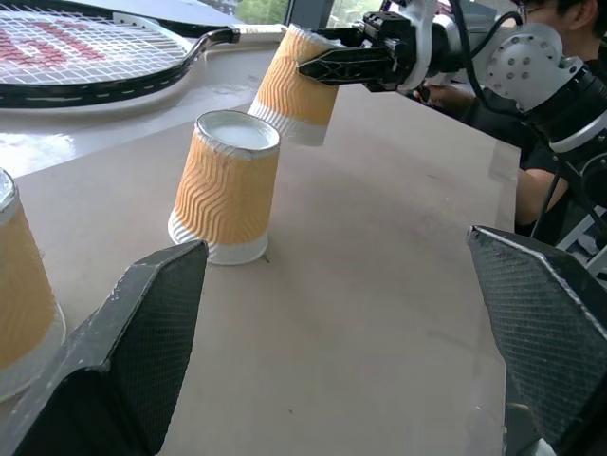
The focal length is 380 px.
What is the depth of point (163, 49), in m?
0.49
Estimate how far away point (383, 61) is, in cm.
30.2
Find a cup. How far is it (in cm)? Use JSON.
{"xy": [226, 185], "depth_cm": 21.9}
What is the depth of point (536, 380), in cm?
7.3
